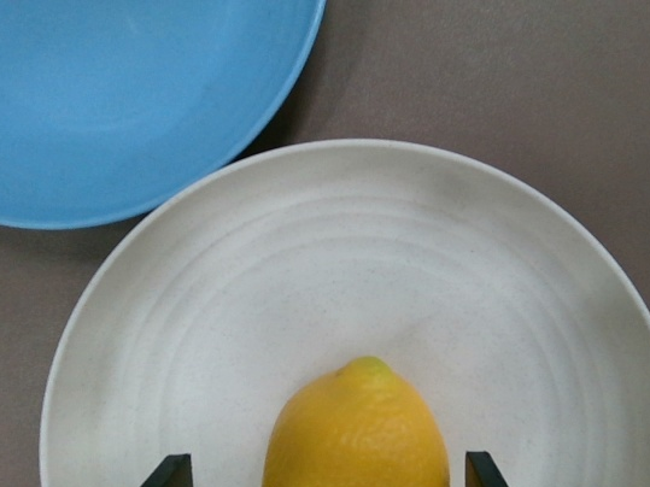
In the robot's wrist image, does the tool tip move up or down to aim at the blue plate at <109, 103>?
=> up
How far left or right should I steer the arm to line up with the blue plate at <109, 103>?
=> 0.087 meters left
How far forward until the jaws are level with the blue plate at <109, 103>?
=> 0.034 meters
